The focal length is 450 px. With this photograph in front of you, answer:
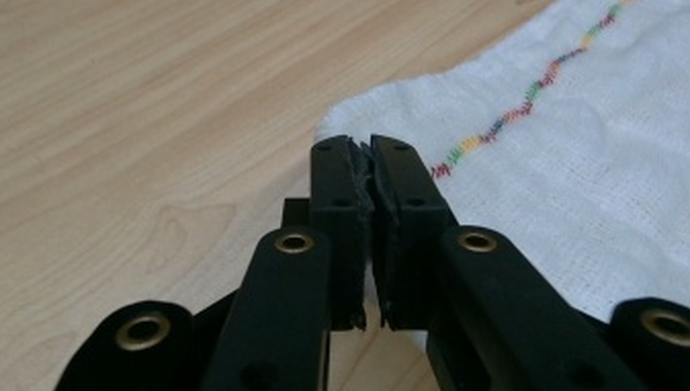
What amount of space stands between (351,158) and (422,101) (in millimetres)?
95

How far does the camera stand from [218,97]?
190 millimetres

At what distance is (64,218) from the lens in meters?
0.16

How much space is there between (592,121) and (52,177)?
218 millimetres

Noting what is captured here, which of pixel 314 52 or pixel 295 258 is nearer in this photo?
pixel 295 258

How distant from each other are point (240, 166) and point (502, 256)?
12.3 cm

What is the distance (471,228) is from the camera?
80mm

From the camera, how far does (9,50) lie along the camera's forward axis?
20.0cm

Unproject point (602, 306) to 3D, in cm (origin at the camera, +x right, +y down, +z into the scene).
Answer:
(7.9, 3.4, 13.9)

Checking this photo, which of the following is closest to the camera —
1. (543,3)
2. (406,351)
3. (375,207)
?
(375,207)

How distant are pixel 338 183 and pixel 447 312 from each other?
0.103 ft

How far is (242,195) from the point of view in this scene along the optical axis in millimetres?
168

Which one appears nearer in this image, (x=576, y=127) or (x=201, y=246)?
(x=201, y=246)

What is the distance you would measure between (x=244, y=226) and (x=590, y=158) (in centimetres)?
13.6

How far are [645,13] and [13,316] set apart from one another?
30.4 centimetres

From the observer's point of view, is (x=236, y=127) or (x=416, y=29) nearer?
(x=236, y=127)

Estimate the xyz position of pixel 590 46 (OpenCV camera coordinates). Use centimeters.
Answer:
(11.6, -7.1, 21.2)

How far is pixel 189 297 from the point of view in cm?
14.8

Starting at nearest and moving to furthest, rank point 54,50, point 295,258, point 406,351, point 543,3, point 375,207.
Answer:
point 295,258 → point 375,207 → point 406,351 → point 54,50 → point 543,3

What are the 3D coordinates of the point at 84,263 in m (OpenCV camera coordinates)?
(-0.091, 0.024, 0.152)

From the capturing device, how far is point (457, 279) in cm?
7.1

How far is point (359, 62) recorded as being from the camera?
20.3cm

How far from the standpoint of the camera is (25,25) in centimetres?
20.9
